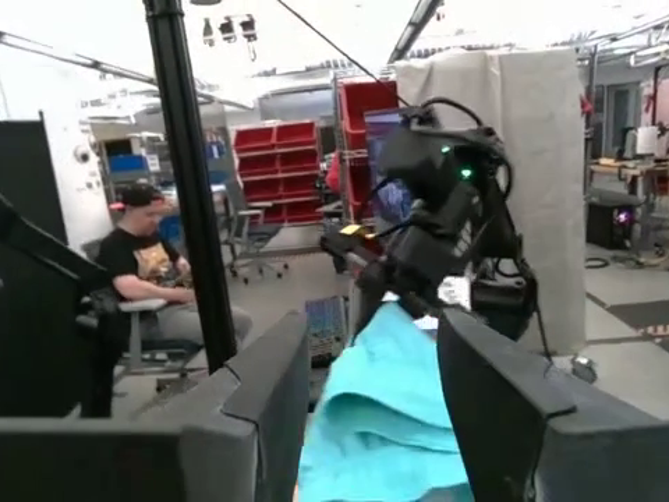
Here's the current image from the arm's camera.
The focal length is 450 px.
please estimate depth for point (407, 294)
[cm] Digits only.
41.9

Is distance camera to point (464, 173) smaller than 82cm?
Yes.

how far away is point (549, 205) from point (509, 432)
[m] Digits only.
2.515

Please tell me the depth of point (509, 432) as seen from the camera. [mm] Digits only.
73

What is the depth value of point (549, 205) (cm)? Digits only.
232.9

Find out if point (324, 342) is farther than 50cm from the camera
Yes.

